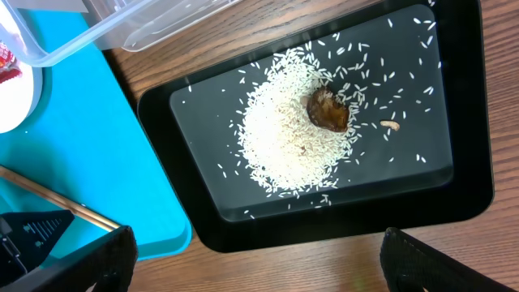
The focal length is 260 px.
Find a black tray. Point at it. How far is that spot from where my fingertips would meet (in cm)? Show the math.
Where the fingertips would meet: pixel (256, 241), depth ≈ 9.5 cm
Black tray: pixel (469, 122), depth ≈ 20.8 cm
Forward = object depth − fingertip depth = 20.8 − 9.5 = 11.3 cm
Right of the fingertips ≈ 17.0 cm
Down from the fingertips ≈ -5.3 cm
Straight-line distance = √(forward² + right² + down²) = √(11.3² + 17.0² + (-5.3)²) = 21.1 cm
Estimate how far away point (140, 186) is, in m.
0.325
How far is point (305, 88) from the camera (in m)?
0.239
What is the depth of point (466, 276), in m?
0.061
